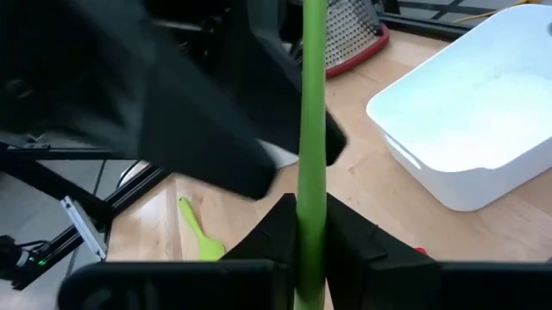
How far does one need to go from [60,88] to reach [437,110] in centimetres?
37.6

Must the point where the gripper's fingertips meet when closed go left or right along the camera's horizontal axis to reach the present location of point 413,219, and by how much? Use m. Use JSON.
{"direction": "right", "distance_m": 0.132}

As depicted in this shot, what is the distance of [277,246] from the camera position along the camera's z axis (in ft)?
0.210

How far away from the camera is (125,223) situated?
60.8cm

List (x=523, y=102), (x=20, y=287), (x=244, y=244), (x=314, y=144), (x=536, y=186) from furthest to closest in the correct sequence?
(x=20, y=287) → (x=523, y=102) → (x=536, y=186) → (x=314, y=144) → (x=244, y=244)

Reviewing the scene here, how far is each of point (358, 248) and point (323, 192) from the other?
0.025 m

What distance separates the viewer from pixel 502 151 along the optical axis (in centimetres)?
28.5

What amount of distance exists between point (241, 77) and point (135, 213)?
59.4 cm

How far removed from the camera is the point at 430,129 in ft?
1.132

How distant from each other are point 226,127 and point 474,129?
0.343 metres

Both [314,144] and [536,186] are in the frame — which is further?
[536,186]

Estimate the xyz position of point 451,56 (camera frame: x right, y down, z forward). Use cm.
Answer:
(19.4, -11.3, 30.8)

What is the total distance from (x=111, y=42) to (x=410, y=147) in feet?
0.811

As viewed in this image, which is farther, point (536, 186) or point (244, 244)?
point (536, 186)

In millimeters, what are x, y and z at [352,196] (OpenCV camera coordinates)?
(93, 49, 348)

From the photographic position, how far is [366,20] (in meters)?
0.484

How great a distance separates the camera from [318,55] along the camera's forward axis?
0.091 meters

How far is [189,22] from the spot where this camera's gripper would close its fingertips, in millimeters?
93

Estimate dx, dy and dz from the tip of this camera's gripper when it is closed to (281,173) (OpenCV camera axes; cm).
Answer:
(-0.4, 0.7, 33.3)

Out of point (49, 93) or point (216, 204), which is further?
point (216, 204)

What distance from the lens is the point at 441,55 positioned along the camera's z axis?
0.305 meters

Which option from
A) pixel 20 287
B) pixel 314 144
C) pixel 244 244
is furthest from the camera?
pixel 20 287

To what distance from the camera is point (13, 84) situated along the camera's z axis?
3.07 inches

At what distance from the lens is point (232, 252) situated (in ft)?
0.202

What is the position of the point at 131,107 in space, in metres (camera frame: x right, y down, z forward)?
(-0.042, -0.014, 0.080)

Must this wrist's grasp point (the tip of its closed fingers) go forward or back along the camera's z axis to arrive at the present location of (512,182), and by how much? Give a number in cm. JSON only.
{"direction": "forward", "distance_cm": 13.9}

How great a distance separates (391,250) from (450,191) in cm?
22.7
